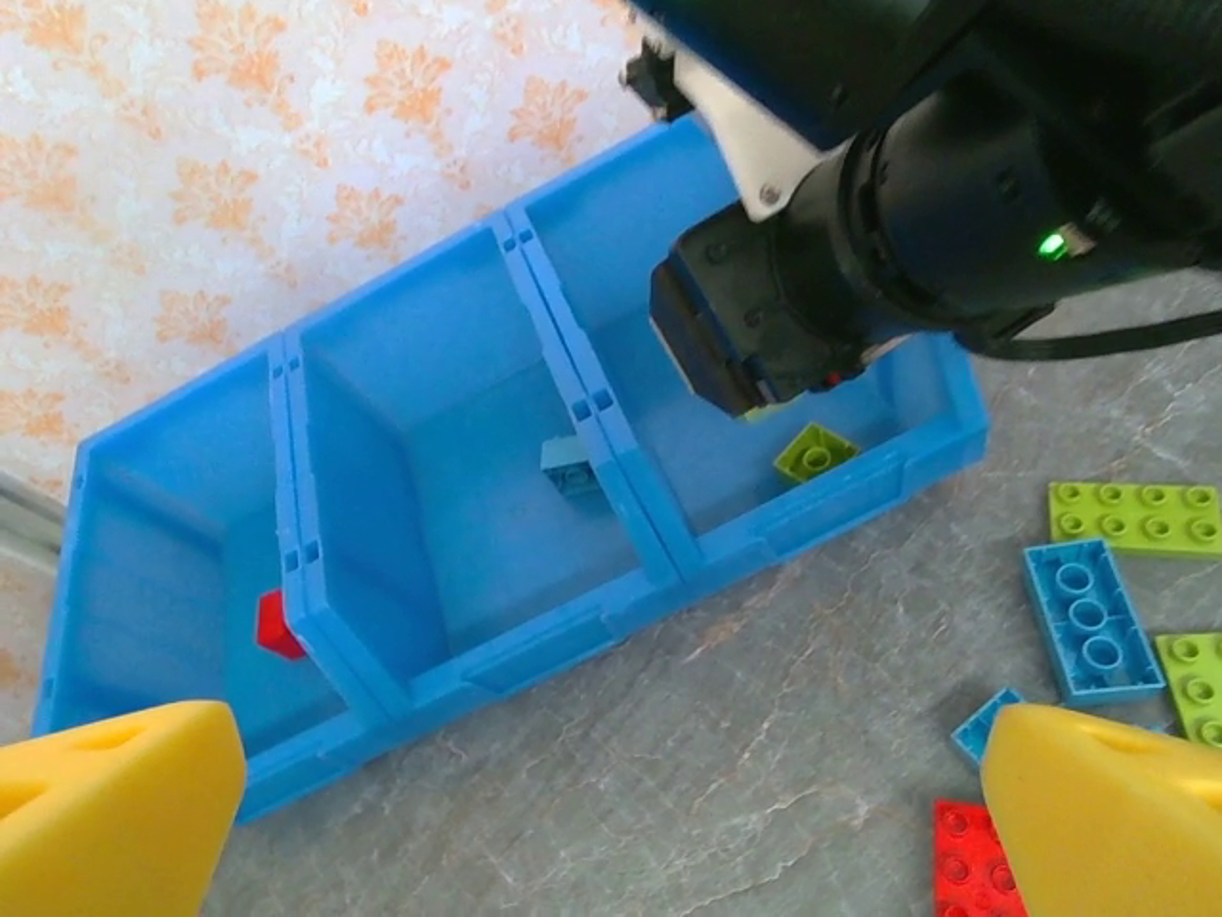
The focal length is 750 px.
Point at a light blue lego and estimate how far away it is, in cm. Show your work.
Pixel: (562, 459)
Endpoints: (553, 438), (577, 494)
Apparent size = sqrt((577 - 553)^2 + (494 - 438)^2) = 61 px
Physical size ≈ 3.7 cm
Depth = focal length * physical size / apparent size = 750 * 3.7 / 61 = 45.5 cm
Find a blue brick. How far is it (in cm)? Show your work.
Pixel: (1100, 650)
Endpoints: (1045, 637), (1133, 609)
Apparent size = sqrt((1133 - 1045)^2 + (637 - 609)^2) = 92 px
Physical size ≈ 3.7 cm
Depth = focal length * physical size / apparent size = 750 * 3.7 / 92 = 30.2 cm
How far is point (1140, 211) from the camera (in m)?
0.133
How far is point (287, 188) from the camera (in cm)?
48.5
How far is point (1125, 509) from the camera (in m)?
0.334
